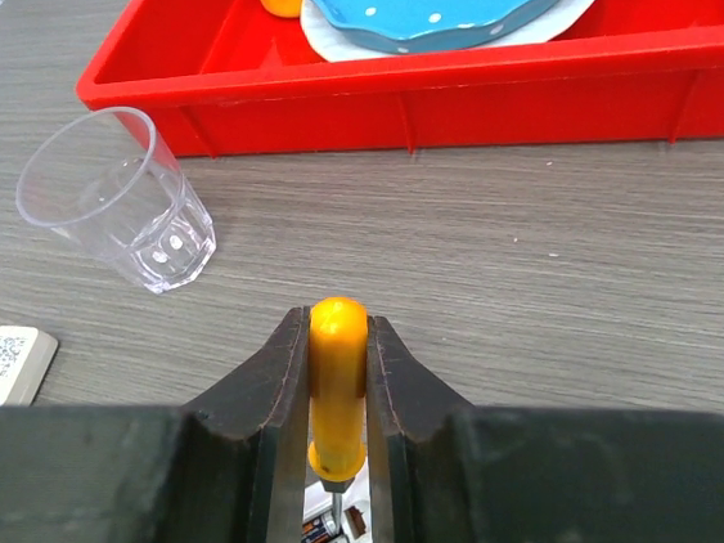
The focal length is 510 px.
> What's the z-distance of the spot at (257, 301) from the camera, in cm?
Estimated at 29.9cm.
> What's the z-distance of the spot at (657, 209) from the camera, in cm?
Estimated at 27.1cm.
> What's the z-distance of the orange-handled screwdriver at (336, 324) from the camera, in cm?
Estimated at 12.0cm.
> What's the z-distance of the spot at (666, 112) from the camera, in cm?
Estimated at 26.6cm.
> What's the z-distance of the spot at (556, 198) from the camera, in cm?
Estimated at 28.8cm.
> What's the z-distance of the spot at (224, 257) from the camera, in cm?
Estimated at 32.2cm.
